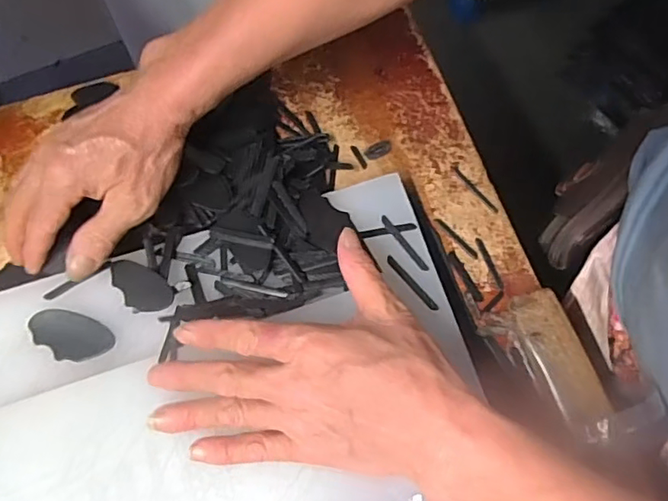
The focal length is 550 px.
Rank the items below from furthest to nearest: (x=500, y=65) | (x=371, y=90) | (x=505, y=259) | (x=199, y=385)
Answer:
1. (x=500, y=65)
2. (x=371, y=90)
3. (x=505, y=259)
4. (x=199, y=385)

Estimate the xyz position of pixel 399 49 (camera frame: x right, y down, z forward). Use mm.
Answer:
(56, -172, 474)

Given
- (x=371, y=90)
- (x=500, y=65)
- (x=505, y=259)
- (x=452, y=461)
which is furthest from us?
(x=500, y=65)

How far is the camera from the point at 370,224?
38.9cm

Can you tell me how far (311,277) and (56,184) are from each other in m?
0.169

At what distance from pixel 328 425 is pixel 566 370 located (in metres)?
0.168

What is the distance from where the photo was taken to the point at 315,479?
1.057ft

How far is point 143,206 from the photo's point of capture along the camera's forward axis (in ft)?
1.167

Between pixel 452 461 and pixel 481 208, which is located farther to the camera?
pixel 481 208

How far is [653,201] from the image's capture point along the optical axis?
0.371 metres

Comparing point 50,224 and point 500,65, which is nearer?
point 50,224

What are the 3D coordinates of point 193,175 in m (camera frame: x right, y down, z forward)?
(-0.101, -0.054, 0.396)

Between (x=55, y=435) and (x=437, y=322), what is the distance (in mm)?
250

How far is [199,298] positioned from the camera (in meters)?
0.369

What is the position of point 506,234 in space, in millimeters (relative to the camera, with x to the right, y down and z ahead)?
(131, -12, 421)

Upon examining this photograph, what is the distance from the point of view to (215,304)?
1.198 feet

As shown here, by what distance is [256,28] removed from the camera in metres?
0.334

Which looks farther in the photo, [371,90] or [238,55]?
[371,90]

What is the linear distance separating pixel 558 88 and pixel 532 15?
19.7cm

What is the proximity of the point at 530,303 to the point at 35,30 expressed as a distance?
154.2 centimetres

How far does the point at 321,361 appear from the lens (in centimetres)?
29.8

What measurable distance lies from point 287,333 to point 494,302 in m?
0.169

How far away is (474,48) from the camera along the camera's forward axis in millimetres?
1364
